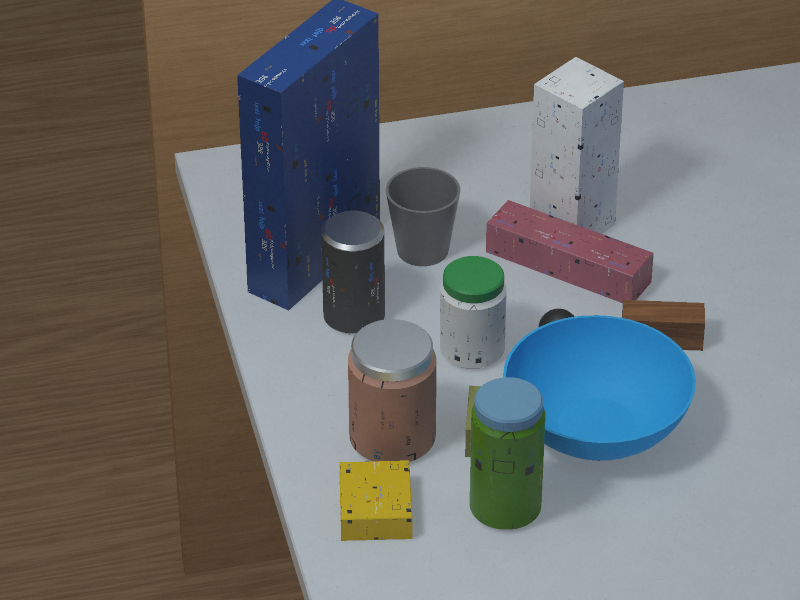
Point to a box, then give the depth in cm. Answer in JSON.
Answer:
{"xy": [577, 145], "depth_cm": 296.0}

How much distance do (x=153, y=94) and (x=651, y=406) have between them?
771 mm

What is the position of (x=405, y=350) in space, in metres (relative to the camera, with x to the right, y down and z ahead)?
(0.005, 0.050, 2.733)

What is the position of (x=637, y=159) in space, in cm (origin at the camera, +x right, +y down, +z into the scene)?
(27.2, -16.1, 318.3)

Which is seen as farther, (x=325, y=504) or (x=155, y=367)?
(x=155, y=367)

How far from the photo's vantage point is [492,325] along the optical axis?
2866mm

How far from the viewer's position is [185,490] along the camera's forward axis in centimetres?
367.2

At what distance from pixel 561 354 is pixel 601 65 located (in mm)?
628

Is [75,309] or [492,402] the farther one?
[75,309]

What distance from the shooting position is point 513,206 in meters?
3.05

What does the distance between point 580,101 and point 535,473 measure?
45.9cm

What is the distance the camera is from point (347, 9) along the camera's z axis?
9.533ft

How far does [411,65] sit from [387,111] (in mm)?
69

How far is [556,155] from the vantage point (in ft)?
9.82

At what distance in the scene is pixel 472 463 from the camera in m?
2.69

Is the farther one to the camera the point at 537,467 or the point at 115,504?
the point at 115,504

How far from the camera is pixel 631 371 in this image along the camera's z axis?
2.87m

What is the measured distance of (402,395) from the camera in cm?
272.7
